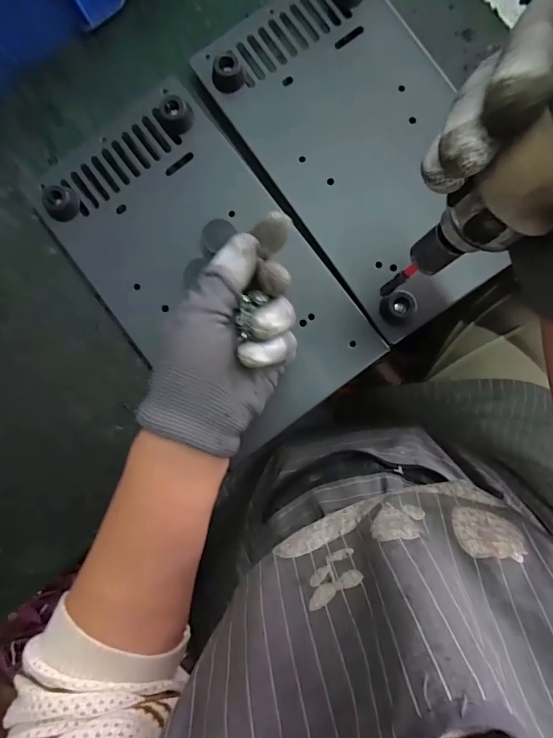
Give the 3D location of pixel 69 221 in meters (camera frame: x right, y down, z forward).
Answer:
(-0.158, -0.112, 0.323)

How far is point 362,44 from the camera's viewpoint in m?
0.318

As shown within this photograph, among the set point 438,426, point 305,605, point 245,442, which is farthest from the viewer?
point 438,426

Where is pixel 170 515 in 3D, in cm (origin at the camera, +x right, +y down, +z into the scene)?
(-6.3, 8.6, 25.0)

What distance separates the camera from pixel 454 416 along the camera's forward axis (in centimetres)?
47.7

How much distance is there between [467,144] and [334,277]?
0.180 m

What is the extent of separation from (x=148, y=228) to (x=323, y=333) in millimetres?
159

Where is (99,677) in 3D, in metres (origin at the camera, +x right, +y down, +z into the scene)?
(-0.102, 0.178, 0.244)

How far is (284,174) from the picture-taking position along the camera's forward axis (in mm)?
319

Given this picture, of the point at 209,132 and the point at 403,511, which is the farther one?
the point at 209,132

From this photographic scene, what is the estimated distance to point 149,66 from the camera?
0.340 meters

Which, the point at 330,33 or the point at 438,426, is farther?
the point at 438,426

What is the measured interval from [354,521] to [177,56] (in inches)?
14.97

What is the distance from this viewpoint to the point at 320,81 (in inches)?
12.57

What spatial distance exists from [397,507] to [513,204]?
17.9 cm

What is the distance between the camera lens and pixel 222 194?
323mm

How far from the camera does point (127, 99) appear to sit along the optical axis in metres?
0.337

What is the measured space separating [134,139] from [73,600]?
0.328 meters

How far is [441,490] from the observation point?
270 millimetres

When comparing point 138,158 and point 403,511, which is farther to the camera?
point 138,158

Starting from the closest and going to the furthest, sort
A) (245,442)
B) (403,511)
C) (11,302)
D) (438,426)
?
(403,511), (245,442), (11,302), (438,426)

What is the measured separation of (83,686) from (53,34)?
1.509 ft

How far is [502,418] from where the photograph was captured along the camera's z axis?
45.5 centimetres
